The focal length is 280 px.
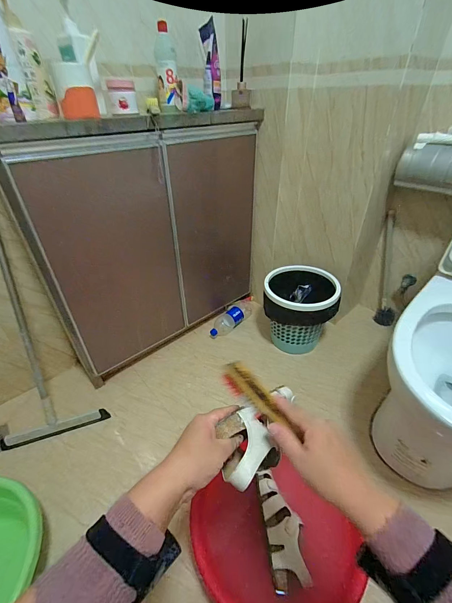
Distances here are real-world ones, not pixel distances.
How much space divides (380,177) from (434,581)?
3.135 ft

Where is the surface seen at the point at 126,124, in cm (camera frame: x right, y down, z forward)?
(-24.6, -43.5, 68.4)

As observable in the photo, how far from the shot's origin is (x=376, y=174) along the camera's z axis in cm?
86.4

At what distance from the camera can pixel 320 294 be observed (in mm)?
1083

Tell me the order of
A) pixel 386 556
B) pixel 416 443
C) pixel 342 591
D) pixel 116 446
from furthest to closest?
pixel 116 446, pixel 416 443, pixel 342 591, pixel 386 556

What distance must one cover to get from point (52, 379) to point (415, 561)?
1.108 metres

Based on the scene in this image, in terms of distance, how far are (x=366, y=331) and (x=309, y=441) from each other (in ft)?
3.174

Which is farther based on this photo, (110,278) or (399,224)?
(399,224)

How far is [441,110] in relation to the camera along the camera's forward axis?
831 mm

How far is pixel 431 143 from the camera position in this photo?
82.9cm

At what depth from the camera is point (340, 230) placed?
3.361 feet

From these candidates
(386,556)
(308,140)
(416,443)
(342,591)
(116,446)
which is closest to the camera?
(386,556)

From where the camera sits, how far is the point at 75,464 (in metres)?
0.800

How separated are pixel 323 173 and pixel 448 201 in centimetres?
40.3

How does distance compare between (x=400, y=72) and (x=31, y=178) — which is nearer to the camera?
(x=31, y=178)

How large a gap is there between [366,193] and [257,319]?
2.082ft

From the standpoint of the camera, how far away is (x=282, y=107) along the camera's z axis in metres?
0.861

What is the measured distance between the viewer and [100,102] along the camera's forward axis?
2.281 feet

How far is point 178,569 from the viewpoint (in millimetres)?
594

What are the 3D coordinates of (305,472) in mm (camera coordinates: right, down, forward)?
(90, 193, 314)

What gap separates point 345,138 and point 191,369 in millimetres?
953

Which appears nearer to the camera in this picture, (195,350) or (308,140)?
(308,140)

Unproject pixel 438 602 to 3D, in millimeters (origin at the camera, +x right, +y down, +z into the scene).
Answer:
(171, 243, 224)
